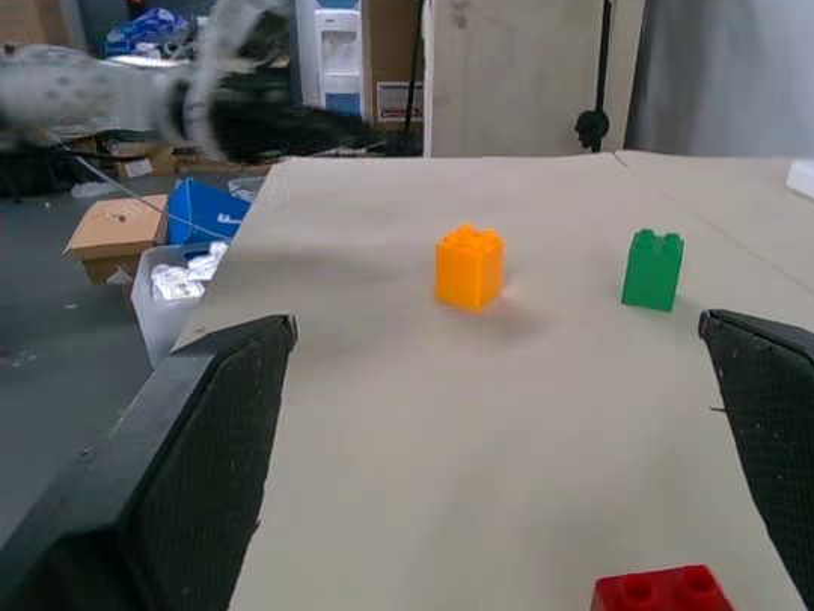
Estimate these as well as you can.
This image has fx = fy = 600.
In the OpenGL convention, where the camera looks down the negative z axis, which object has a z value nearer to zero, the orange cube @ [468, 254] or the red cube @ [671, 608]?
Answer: the red cube
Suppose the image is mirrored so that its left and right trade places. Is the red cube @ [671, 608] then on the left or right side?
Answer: left
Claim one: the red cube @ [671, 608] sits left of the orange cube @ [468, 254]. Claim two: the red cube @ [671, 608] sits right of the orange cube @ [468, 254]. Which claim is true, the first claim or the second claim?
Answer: the second claim
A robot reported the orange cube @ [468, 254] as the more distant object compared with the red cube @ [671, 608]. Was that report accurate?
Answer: yes
